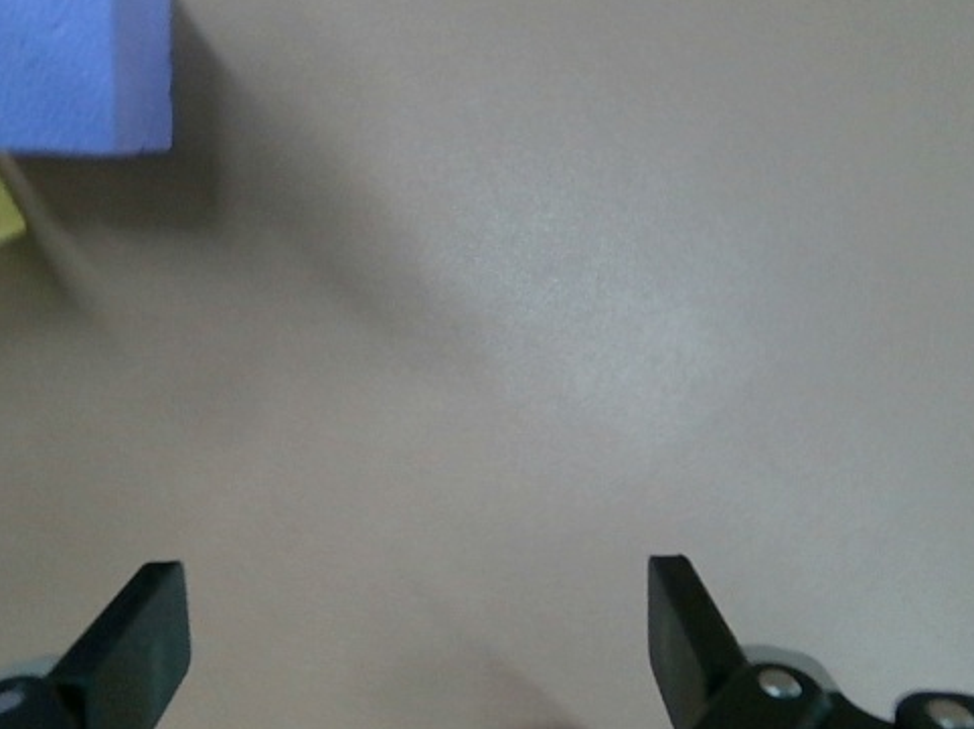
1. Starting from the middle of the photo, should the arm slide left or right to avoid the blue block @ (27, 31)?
Right.
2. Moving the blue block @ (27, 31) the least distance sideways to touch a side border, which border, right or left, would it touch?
Left.
